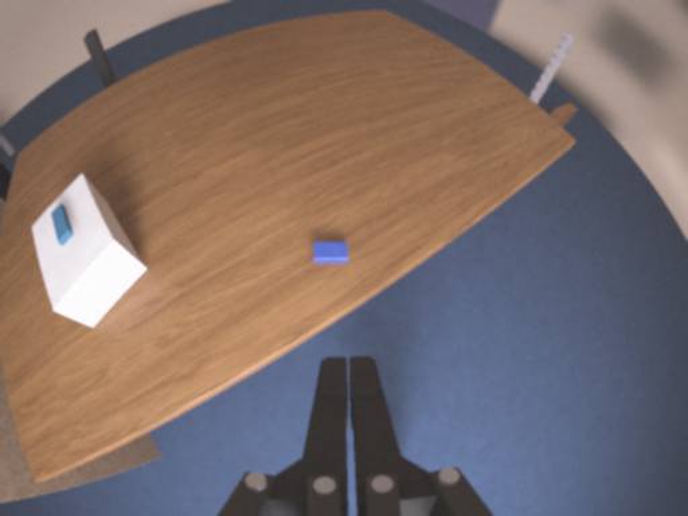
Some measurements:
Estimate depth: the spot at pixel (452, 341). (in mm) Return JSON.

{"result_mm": 1084}

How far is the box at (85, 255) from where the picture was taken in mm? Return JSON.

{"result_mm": 247}

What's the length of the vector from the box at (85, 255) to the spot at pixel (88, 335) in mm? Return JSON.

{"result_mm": 129}

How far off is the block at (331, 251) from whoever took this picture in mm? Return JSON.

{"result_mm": 358}

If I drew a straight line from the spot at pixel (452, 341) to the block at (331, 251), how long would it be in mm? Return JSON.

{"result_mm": 928}

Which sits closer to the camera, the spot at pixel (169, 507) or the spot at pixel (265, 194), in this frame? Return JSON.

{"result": "spot at pixel (265, 194)"}

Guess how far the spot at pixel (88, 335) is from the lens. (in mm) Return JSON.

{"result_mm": 283}

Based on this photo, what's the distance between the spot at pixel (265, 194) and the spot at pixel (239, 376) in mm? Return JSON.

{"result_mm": 254}

